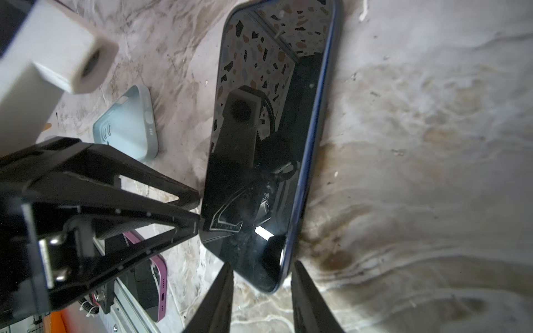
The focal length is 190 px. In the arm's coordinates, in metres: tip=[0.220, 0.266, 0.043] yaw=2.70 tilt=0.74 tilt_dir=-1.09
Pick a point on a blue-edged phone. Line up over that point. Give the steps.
Blue-edged phone: pixel (278, 35)
Spot straight below the gripper: (275, 259)
Error right in the picture ≈ 0.001 m
Error up in the picture ≈ 0.115 m
Picture right, in the arm's axes = (cos(yaw), sin(yaw)) = (cos(2.70), sin(2.70)) = (-0.904, 0.427)
Picture up, in the arm's axes = (-sin(yaw), cos(yaw)) = (-0.427, -0.904)
Move = error right × picture right + error up × picture up = 0.001 × (-0.904, 0.427) + 0.115 × (-0.427, -0.904) = (-0.050, -0.104) m
Goal = tip + move = (0.220, 0.266) + (-0.050, -0.104) = (0.170, 0.162) m
Distance to move = √((-0.050)² + (-0.104)²) = 0.115 m
Lined up before the move (within 0.02 m)? 0.115 ≥ 0.02, so no
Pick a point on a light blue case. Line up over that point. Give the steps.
Light blue case: pixel (125, 127)
Spot straight below the gripper: (275, 259)
Error right in the picture ≈ -0.216 m
Error up in the picture ≈ 0.087 m
Picture right, in the arm's axes = (cos(yaw), sin(yaw)) = (cos(2.70), sin(2.70)) = (-0.904, 0.427)
Picture up, in the arm's axes = (-sin(yaw), cos(yaw)) = (-0.427, -0.904)
Move = error right × picture right + error up × picture up = -0.216 × (-0.904, 0.427) + 0.087 × (-0.427, -0.904) = (0.158, -0.171) m
Goal = tip + move = (0.220, 0.266) + (0.158, -0.171) = (0.378, 0.095) m
Distance to move = √(0.158² + (-0.171)²) = 0.233 m
Lined up before the move (within 0.02 m)? 0.233 ≥ 0.02, so no
